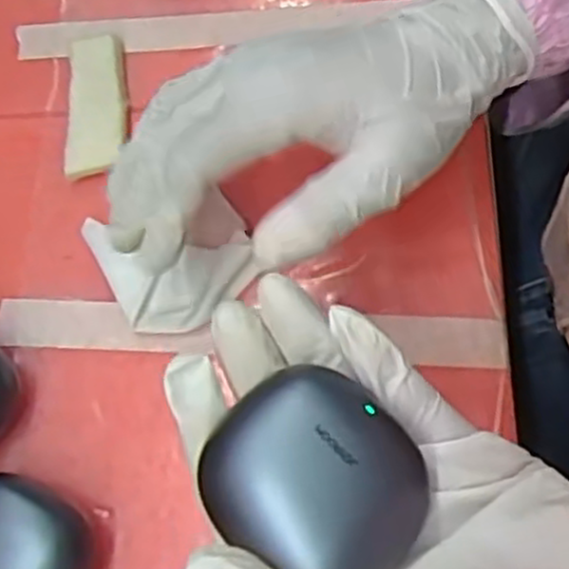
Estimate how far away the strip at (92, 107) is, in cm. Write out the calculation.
Edge pixels: (101, 35), (94, 175)
Real size ≈ 6.4 cm
Size in the image = √((101 - 94)² + (175 - 35)²) = 140 px
Focal length ≈ 750 px
Distance from the camera = focal length × real size / size in the image = 750 × 6.4 / 140 = 34.3 cm
